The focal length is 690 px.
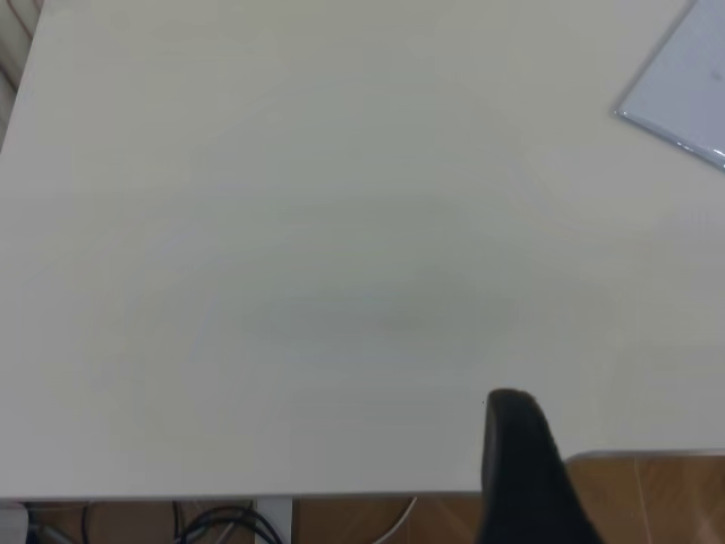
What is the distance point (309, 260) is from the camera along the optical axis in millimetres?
495

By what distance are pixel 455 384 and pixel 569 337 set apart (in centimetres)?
8.4

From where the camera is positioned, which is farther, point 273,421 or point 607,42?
point 607,42

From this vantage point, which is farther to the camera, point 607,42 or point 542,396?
point 607,42

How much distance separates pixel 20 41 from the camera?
0.662 metres

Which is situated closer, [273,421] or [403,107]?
[273,421]

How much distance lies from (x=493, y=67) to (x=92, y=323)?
1.200 ft

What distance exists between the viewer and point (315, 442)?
43.7 cm

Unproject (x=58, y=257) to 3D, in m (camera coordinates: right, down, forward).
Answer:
(-0.222, -0.016, 0.499)

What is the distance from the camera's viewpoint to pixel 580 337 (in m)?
0.466

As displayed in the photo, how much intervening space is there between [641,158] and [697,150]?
4.3 centimetres

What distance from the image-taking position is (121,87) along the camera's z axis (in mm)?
566

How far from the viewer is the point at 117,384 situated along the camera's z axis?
0.457 meters

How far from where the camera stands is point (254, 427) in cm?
44.2

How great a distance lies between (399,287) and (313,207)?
91 millimetres

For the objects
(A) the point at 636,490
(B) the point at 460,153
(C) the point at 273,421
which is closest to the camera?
(C) the point at 273,421

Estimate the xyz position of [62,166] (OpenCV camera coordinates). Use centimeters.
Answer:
(-23.4, -8.7, 53.3)

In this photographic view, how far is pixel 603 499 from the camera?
4.036ft

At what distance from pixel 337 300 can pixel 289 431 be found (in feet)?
0.312

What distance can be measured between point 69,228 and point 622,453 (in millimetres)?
409

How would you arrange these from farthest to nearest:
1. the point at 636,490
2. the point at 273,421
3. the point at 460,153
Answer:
the point at 636,490, the point at 460,153, the point at 273,421

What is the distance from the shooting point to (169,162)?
533 millimetres

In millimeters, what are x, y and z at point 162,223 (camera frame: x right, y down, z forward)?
(-152, -41, 510)
